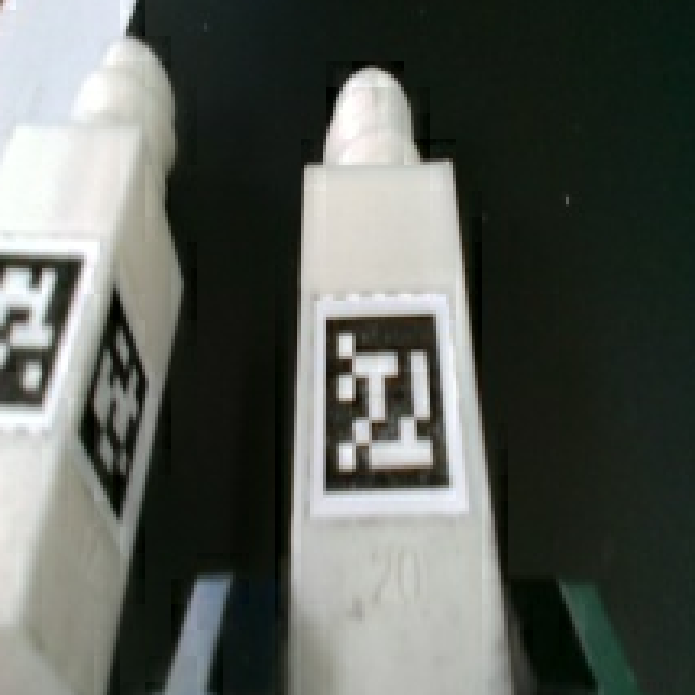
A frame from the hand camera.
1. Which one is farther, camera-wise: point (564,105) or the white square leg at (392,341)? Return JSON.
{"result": "point (564,105)"}
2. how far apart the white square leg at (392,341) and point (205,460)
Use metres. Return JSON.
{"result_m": 0.056}
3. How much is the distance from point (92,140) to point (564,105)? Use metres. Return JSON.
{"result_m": 0.129}
